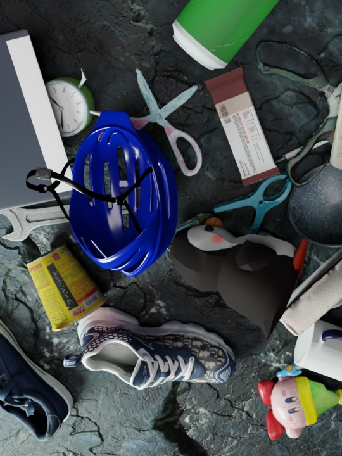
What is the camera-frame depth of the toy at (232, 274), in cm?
82.3
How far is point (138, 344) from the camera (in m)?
0.870
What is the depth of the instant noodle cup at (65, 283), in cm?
91.6
